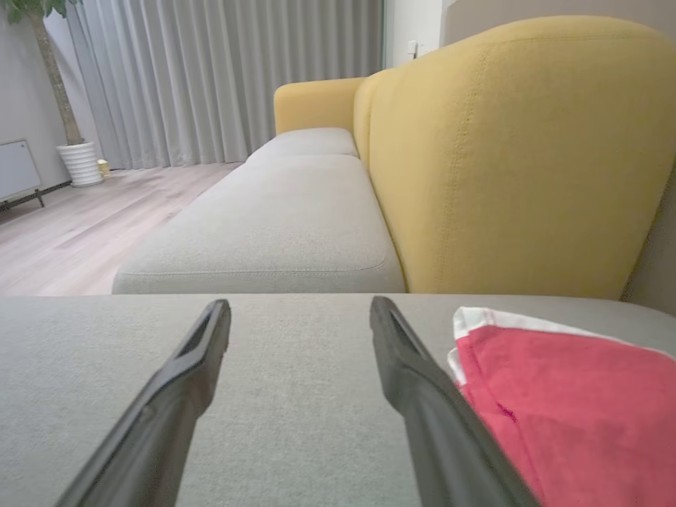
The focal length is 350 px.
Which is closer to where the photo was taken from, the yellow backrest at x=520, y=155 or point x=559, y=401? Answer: point x=559, y=401
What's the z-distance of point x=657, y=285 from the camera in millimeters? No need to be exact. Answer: 519
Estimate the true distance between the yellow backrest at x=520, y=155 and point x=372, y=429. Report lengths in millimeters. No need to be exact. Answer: 390
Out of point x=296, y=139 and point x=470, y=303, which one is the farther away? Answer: point x=296, y=139
